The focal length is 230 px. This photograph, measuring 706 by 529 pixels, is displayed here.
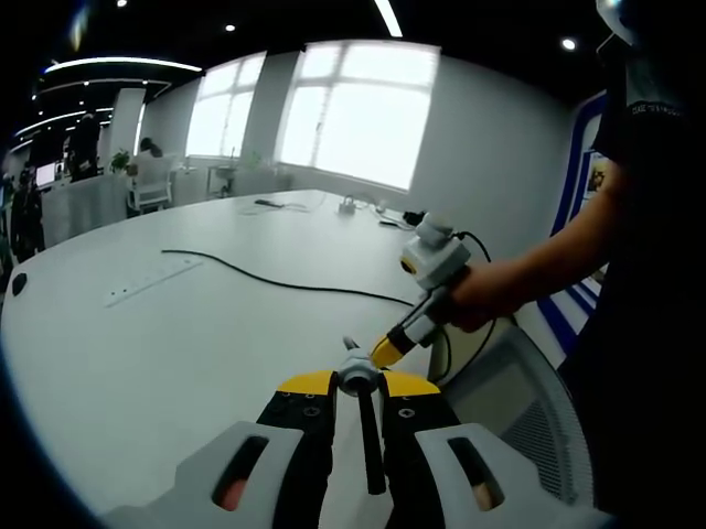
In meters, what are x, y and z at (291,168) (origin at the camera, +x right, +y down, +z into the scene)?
(-0.833, -1.266, 2.703)

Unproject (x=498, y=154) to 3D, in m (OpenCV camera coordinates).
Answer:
(1.407, -1.127, 1.829)

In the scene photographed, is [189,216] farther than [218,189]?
No

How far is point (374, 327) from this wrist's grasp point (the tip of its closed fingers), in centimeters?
34.0

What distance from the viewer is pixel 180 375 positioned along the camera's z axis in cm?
22.9

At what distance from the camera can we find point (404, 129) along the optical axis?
2.125 metres

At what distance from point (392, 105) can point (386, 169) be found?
75.6cm

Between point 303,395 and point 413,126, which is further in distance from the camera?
point 413,126

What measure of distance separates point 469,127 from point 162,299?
102.21 inches

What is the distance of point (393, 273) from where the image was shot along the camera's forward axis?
2.334 ft

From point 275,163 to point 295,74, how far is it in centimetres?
132.3

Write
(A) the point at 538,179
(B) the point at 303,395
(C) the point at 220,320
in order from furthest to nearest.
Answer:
(A) the point at 538,179 → (C) the point at 220,320 → (B) the point at 303,395

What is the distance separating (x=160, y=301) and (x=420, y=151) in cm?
242.6

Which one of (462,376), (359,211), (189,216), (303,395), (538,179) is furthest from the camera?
(538,179)

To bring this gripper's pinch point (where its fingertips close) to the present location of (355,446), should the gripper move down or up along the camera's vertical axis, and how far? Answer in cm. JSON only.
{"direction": "down", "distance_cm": 15.6}

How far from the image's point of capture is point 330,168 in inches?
100.81

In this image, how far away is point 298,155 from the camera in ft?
8.697

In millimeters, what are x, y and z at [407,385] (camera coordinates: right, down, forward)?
(22, 52, 93)

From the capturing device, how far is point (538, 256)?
0.695 ft

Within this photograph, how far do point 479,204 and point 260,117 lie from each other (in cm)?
300.1

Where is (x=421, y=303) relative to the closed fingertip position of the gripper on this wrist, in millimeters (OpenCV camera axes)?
(83, -10, 185)

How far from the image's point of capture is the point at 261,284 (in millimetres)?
493

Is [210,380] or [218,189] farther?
[218,189]

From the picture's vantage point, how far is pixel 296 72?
2219 mm

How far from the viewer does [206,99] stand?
2790mm

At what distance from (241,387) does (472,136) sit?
2551mm

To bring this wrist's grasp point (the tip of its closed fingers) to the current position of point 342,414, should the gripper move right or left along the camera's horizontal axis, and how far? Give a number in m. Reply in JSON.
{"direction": "left", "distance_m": 0.023}
